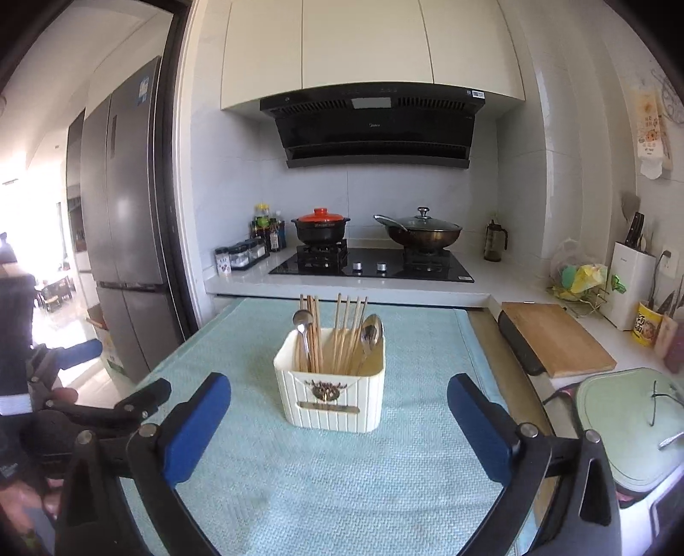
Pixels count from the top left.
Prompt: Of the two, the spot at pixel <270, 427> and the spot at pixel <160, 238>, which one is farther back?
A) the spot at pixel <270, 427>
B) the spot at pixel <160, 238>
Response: B

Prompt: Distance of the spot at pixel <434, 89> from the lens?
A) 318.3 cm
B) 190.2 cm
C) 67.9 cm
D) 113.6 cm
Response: C

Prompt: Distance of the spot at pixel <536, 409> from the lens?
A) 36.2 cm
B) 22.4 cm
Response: A

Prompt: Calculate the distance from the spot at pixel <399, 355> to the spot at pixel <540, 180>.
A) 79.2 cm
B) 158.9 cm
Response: A

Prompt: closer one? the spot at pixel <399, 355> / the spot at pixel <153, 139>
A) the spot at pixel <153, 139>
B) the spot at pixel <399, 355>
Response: B

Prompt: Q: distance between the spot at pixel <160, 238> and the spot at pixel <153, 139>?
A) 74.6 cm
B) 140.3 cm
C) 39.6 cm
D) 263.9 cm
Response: C

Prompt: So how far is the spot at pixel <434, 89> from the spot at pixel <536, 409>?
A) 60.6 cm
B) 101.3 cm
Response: B

